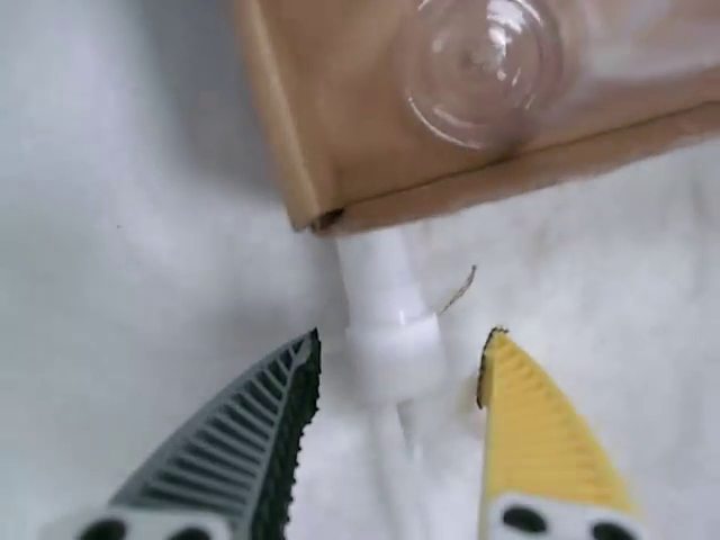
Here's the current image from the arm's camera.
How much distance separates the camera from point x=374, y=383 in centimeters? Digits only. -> 13.0
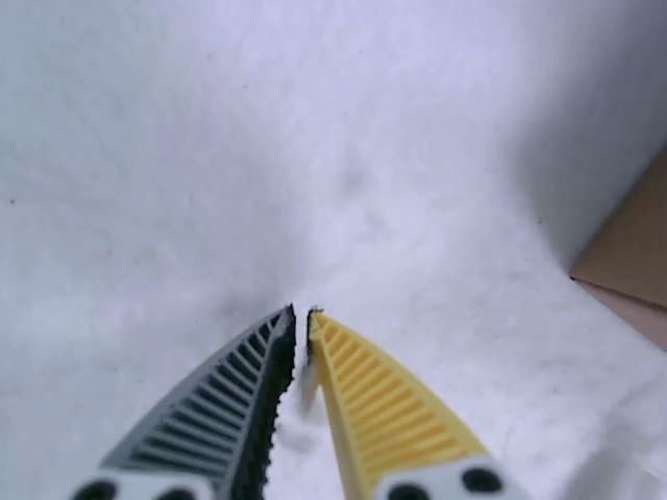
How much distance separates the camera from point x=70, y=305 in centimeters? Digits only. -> 13.5
